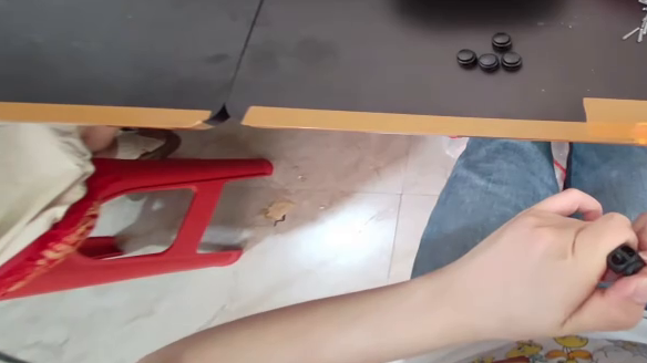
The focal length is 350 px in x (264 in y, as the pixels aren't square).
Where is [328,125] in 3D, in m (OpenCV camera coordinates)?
(0.000, -0.060, 0.322)

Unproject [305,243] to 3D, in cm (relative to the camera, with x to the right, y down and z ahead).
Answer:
(-3.5, 22.6, 123.2)

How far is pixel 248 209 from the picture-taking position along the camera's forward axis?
1.319 m

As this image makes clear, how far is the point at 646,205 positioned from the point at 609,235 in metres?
0.289

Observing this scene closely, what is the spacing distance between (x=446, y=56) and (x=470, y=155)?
23.4 centimetres

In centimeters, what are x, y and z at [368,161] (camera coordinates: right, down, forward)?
(11.4, -7.1, 113.7)

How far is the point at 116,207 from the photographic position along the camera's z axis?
1.535 metres

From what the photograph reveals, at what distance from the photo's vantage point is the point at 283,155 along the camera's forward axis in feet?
4.190

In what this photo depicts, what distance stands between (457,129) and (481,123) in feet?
0.069

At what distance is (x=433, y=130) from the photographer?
11.00 inches

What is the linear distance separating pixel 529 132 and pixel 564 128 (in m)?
0.029

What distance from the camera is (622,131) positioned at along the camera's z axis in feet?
0.671

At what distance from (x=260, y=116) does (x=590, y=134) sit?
27.5cm

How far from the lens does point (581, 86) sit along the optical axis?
21.9 cm

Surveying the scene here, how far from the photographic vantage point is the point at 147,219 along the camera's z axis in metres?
1.509

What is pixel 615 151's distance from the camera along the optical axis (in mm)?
376

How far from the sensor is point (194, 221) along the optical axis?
1156 mm
